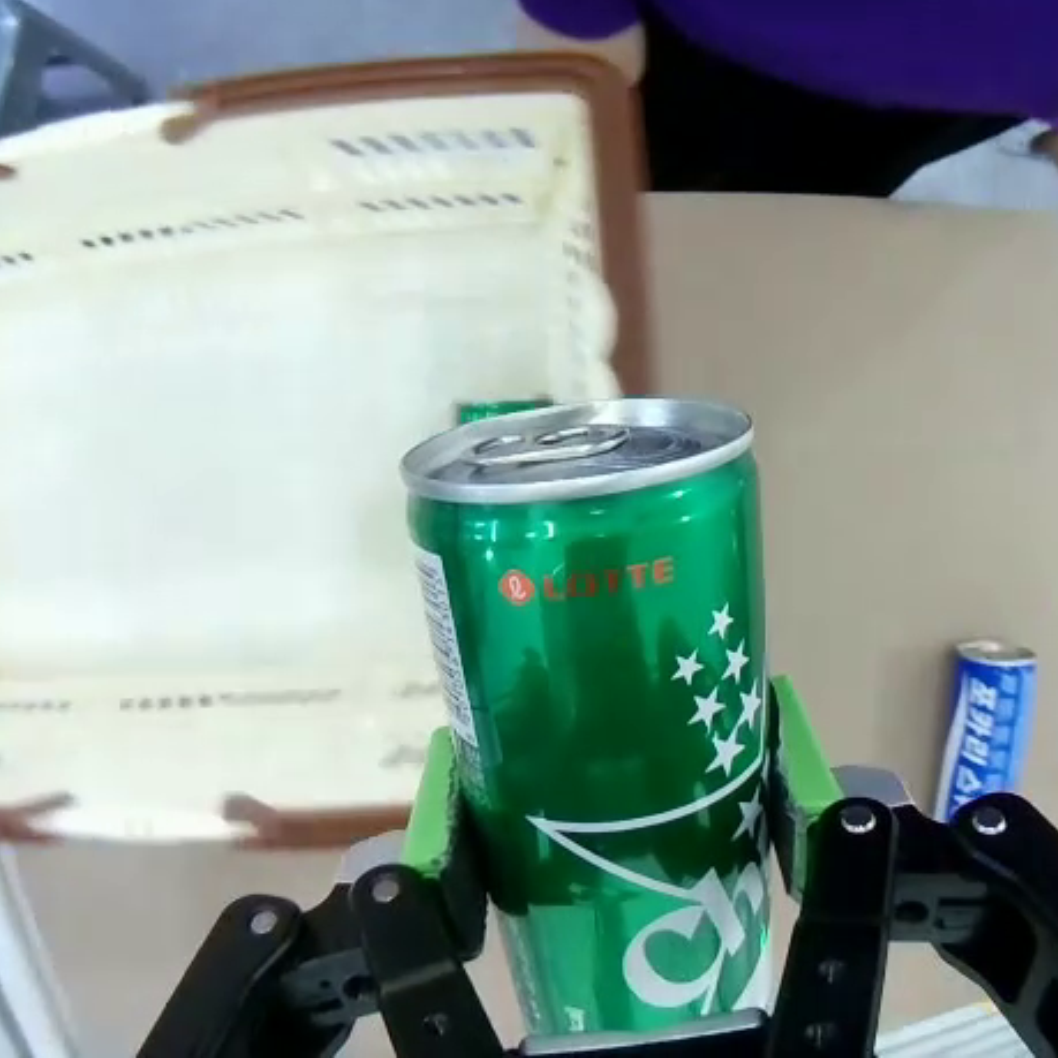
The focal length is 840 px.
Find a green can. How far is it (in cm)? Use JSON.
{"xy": [595, 690], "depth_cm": 10.5}
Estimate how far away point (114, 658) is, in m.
0.434
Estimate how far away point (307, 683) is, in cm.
43.6
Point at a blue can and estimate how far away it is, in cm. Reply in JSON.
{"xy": [983, 724], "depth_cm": 45.8}
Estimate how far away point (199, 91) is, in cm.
23.0
